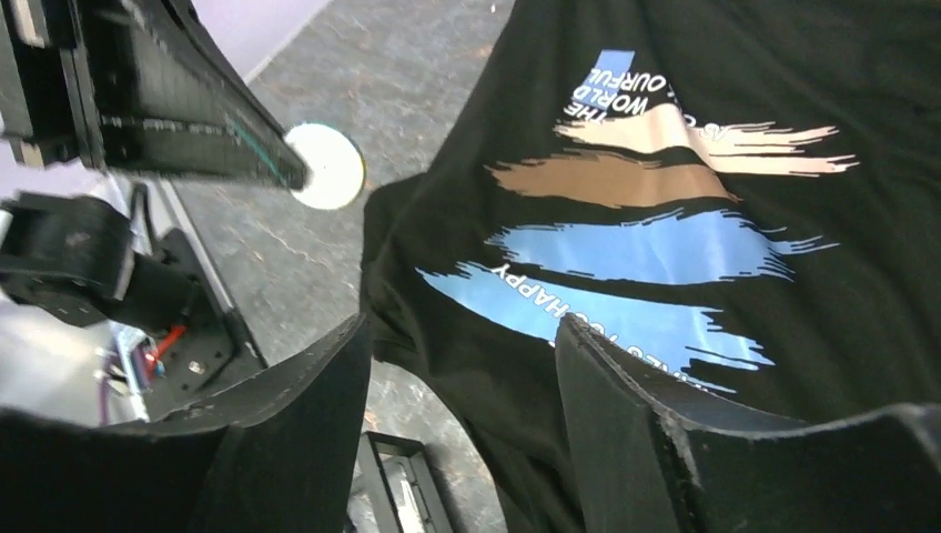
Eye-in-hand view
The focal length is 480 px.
[INFO] claw tip to the T-shirt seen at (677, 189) distance: 22.7 centimeters.
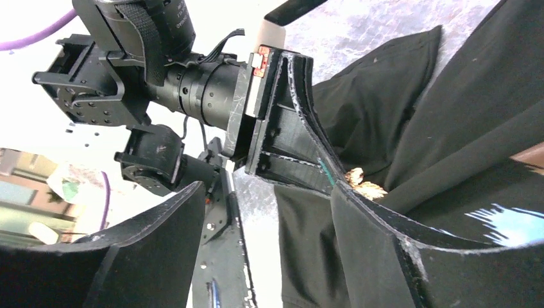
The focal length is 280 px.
[INFO] claw tip to the gold brooch distance: 10.0 centimeters.
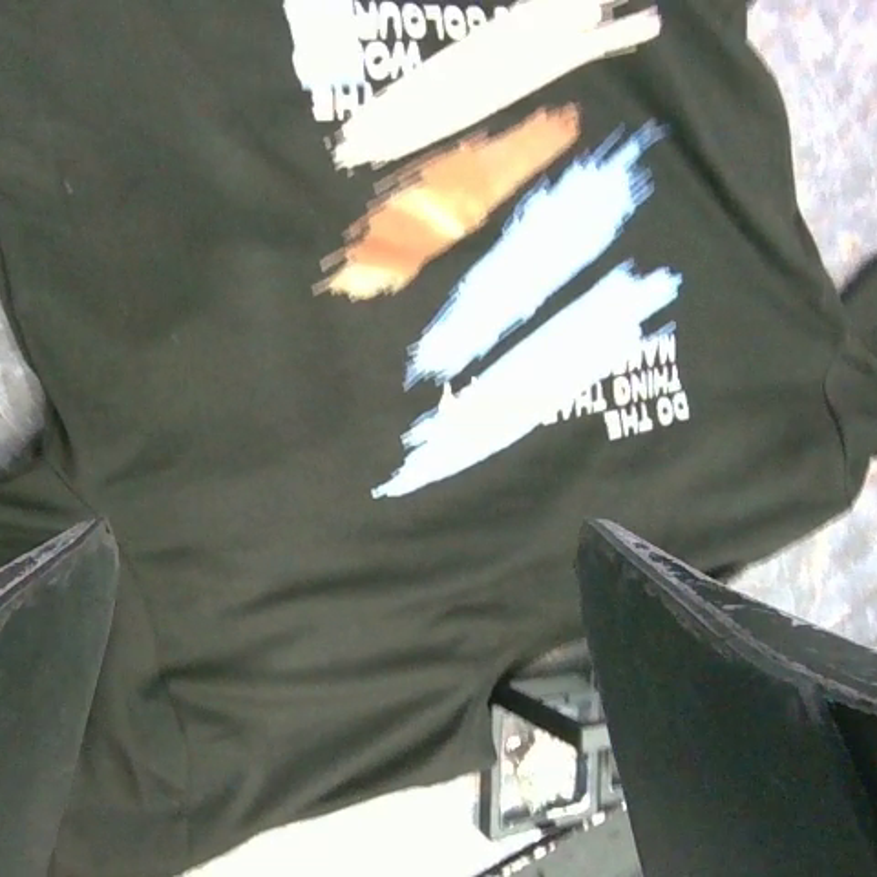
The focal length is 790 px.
[INFO] claw tip to the T-shirt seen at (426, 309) distance: 24.1 centimeters.
